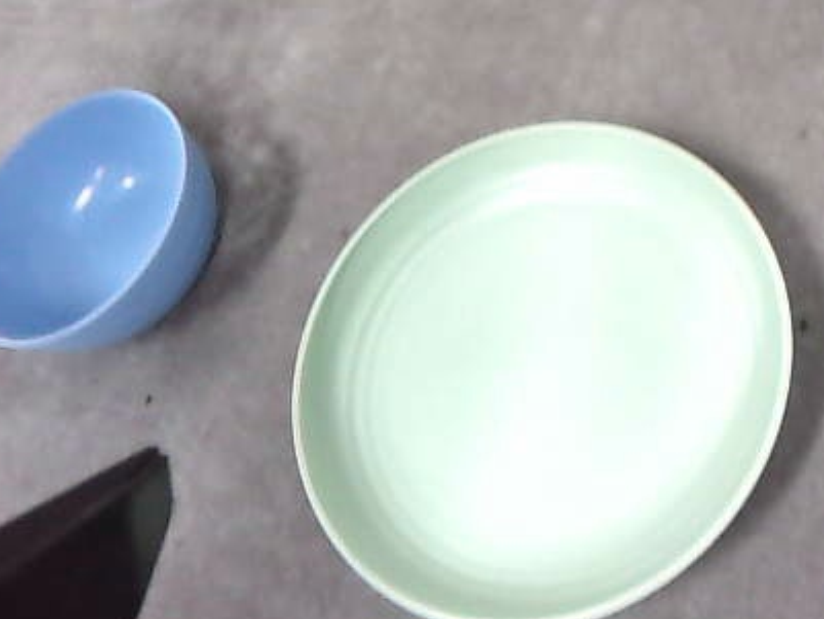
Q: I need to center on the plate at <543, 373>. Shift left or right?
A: My answer: right.
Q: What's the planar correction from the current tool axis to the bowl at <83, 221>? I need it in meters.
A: The sideways and vertical offset from the gripper's axis to the bowl at <83, 221> is 0.226 m to the left and 0.091 m down.
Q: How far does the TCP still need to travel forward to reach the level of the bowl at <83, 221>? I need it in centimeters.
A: 36.3 cm more.
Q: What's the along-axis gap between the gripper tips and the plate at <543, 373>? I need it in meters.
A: About 0.218 m, forward only.
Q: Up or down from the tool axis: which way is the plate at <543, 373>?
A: For pointing at the plate at <543, 373>, the required vertical shift in the gripper's own frame is down.
